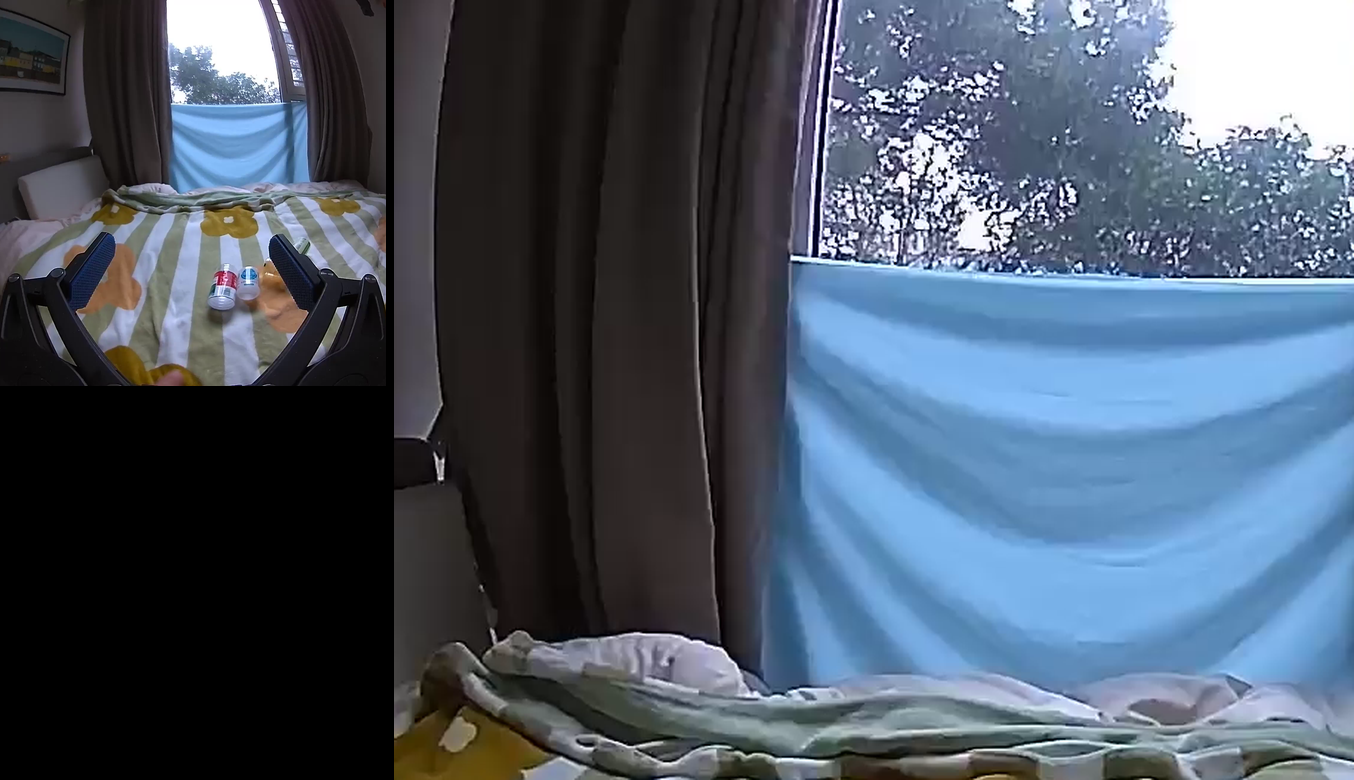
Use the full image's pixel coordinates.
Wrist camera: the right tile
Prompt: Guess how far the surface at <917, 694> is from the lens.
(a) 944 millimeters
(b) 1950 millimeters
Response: a

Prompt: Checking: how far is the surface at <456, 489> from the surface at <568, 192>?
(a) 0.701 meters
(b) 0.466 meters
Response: b

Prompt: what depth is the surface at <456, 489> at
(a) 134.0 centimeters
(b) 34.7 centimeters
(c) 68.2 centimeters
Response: a

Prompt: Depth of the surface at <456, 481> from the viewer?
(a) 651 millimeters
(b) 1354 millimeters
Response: b

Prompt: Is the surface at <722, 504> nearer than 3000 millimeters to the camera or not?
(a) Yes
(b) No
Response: a

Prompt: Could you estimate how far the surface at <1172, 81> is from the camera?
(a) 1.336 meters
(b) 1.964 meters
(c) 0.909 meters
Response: a

